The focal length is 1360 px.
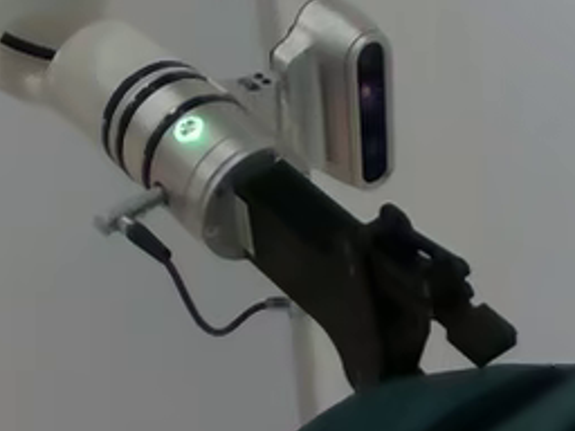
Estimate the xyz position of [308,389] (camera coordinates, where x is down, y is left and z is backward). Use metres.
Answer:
(0.188, -0.023, -1.456)

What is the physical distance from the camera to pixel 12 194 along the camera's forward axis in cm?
143.2

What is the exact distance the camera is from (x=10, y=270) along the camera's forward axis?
1.423m

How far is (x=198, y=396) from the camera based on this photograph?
1452 millimetres

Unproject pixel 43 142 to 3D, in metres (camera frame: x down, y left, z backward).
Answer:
(-0.076, 0.255, -1.445)

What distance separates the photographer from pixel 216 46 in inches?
58.89

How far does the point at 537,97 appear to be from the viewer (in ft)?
3.292

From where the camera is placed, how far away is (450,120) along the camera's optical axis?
3.701 feet

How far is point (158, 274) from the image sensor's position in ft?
4.775

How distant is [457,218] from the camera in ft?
3.715

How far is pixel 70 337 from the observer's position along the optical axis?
142.9cm

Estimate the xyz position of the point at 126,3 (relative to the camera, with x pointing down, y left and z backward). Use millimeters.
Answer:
(-227, 171, -1481)
